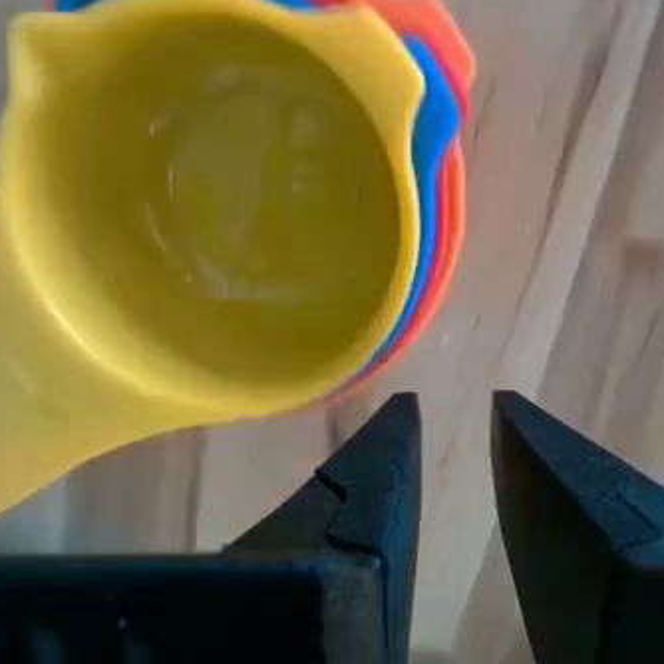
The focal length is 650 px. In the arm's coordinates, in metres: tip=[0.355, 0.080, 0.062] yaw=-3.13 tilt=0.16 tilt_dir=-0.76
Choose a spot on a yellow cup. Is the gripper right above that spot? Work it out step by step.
Yellow cup: pixel (213, 199)
Spot straight below the gripper: (469, 315)
Gap right in the image ≈ -0.054 m
Gap up in the image ≈ 0.034 m
Image right, in the arm's axes = (cos(yaw), sin(yaw)) = (cos(-3.13), sin(-3.13)) = (-1.000, -0.012)
Image up, in the arm's axes = (-sin(yaw), cos(yaw)) = (0.012, -1.000)
Move = gap right × image right + gap up × image up = -0.054 × (-1.000, -0.012) + 0.034 × (0.012, -1.000) = (0.054, -0.033) m
Target = tip + move = (0.355, 0.080) + (0.054, -0.033) = (0.409, 0.047) m
Distance to move = √(0.054² + (-0.033)²) = 0.063 m
Lined up (within 0.02 m)? 0.063 ≥ 0.02, so no
